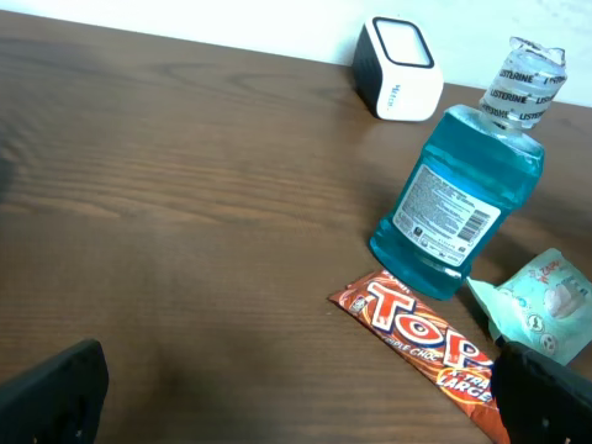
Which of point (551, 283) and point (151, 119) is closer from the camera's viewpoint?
point (551, 283)

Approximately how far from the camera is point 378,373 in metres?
0.25

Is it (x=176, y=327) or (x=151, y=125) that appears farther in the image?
(x=151, y=125)

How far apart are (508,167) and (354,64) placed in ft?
1.25

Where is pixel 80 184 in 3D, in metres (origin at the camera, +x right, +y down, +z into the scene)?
(-0.168, -0.029, 0.312)

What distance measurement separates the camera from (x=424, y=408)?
242 mm

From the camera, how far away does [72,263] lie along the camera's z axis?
0.853 feet

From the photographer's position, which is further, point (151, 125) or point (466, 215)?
point (151, 125)

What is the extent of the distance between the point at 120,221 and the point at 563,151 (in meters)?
0.58

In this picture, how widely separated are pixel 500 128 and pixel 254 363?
0.20m

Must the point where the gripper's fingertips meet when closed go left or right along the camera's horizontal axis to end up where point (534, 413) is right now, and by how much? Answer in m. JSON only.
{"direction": "right", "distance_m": 0.046}

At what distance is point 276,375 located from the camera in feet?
0.78

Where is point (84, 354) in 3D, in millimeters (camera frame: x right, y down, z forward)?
(-47, 29, 88)

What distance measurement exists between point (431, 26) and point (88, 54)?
0.46m

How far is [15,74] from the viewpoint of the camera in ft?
1.31

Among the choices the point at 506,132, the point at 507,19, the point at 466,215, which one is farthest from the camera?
the point at 507,19

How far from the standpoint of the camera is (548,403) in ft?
0.23

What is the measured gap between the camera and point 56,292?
243 millimetres

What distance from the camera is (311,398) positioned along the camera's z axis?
0.758 feet

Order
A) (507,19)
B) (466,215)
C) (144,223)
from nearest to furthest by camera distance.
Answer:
(466,215) → (144,223) → (507,19)

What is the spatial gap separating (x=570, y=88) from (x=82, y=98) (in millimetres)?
758

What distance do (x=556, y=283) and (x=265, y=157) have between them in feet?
0.88

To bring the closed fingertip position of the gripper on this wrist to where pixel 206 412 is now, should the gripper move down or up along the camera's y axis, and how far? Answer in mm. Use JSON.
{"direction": "down", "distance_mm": 68}

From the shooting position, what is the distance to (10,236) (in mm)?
264

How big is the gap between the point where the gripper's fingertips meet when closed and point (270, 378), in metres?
0.15

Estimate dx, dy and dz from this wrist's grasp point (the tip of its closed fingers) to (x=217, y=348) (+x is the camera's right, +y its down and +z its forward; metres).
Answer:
(-0.047, 0.042, 0.146)

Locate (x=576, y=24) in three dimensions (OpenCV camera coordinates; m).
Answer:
(0.433, -0.305, 0.609)
